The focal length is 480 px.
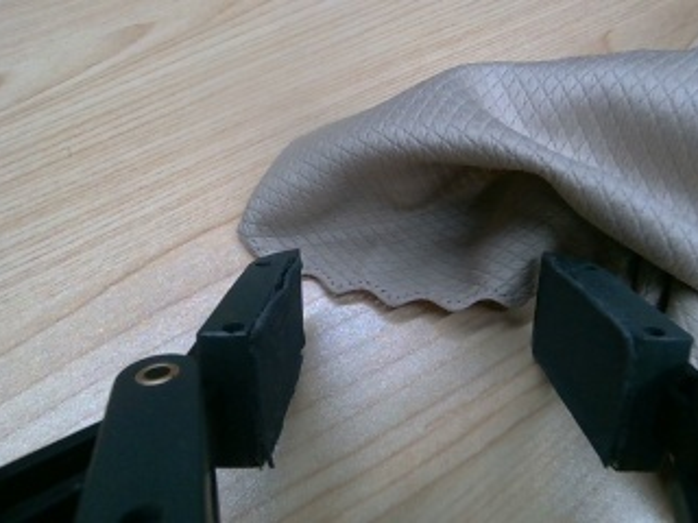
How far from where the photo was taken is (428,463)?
3.72 inches

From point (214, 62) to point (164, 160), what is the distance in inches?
1.77

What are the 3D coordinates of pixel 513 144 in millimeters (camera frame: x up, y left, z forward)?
(20, -29, 80)

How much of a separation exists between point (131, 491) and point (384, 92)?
0.13m

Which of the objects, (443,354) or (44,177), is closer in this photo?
(443,354)

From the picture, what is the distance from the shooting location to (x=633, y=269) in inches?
3.75

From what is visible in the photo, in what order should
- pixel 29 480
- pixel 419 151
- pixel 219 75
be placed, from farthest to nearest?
pixel 219 75 → pixel 419 151 → pixel 29 480

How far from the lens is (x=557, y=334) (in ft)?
0.27

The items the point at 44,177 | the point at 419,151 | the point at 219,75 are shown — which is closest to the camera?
the point at 419,151

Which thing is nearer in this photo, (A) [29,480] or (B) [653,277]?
(A) [29,480]

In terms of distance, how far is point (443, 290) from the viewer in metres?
0.11

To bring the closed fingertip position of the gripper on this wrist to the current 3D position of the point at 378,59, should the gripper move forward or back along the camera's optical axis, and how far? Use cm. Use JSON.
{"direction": "forward", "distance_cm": 4.9}

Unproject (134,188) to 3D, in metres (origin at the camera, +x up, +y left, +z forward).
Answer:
(0.020, 0.060, 0.135)

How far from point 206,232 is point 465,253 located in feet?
0.22

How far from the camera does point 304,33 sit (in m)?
0.17

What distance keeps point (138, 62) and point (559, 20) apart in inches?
5.87

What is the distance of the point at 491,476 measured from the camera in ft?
0.30

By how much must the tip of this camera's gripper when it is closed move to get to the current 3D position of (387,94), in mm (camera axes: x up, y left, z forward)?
(55, 3, 40)

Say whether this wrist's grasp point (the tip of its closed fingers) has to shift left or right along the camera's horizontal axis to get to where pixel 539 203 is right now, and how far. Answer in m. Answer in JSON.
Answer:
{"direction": "right", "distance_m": 0.023}

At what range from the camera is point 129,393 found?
6.2 cm

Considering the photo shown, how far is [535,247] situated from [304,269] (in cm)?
4.8

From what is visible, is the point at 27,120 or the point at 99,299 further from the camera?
the point at 27,120

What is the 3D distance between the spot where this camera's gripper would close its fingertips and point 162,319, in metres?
0.06

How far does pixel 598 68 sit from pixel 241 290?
0.257ft

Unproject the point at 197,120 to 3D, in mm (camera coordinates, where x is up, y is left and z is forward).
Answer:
(43, 46, 148)

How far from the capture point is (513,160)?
0.264 ft

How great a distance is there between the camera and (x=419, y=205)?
10.2cm
